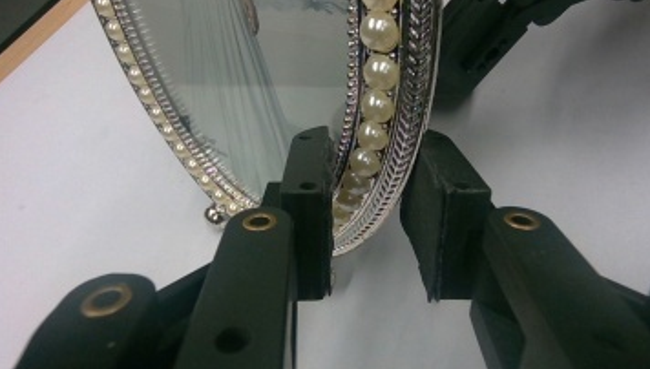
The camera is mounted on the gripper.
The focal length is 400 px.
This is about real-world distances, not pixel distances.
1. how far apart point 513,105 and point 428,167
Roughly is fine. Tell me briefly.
It comes to 107 mm.
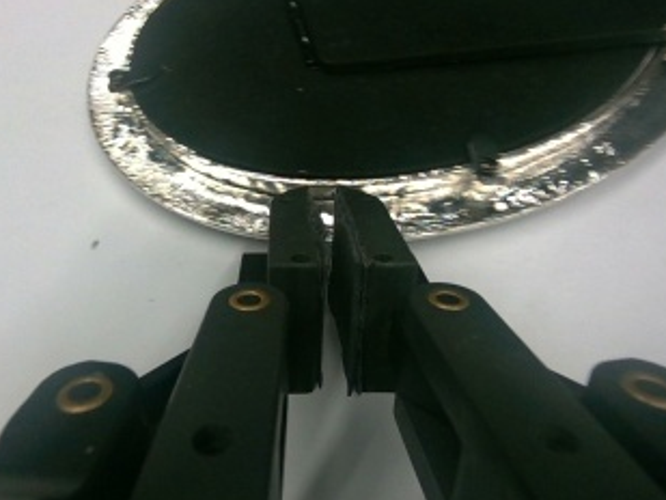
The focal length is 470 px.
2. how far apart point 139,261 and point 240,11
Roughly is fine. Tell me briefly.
It comes to 83 mm.
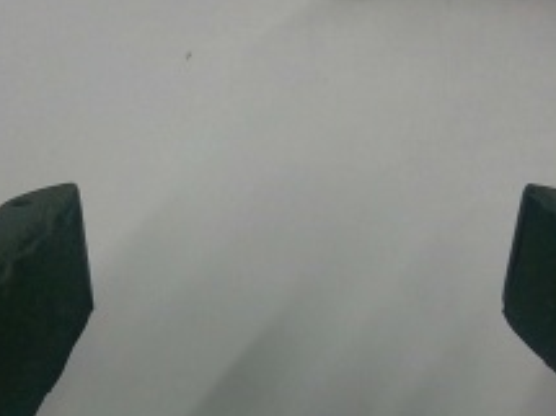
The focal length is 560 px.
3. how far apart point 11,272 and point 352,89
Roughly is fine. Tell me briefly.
It comes to 128 mm.
